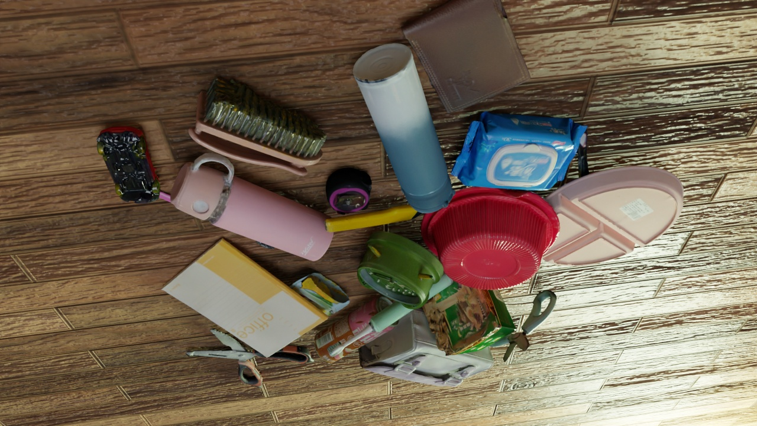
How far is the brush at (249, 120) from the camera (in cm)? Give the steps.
Edge pixels: (198, 97), (321, 158)
Real size parallel to the image plane: about 15.1 cm
Apparent size = sqrt((321 - 198)^2 + (158 - 97)^2) = 137 px
Focal length: about 540 px
Depth = focal length * real size / apparent size = 540 * 15.1 / 137 = 59.5 cm
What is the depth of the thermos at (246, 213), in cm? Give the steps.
Edge pixels: (178, 172), (329, 247)
Real size parallel to the image plane: about 20.8 cm
Apparent size = sqrt((329 - 178)^2 + (247 - 172)^2) = 169 px
Depth = focal length * real size / apparent size = 540 * 20.8 / 169 = 66.5 cm
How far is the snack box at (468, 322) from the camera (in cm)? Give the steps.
Edge pixels: (430, 330), (502, 300)
Real size parallel to the image plane: about 12.7 cm
Apparent size = sqrt((502 - 430)^2 + (330 - 300)^2) = 78 px
Depth = focal length * real size / apparent size = 540 * 12.7 / 78 = 87.9 cm
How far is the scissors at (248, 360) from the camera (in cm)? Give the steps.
Edge pixels: (186, 352), (313, 361)
Real size parallel to the image plane: about 22.5 cm
Apparent size = sqrt((313 - 186)^2 + (361 - 352)^2) = 127 px
Depth = focal length * real size / apparent size = 540 * 22.5 / 127 = 95.7 cm
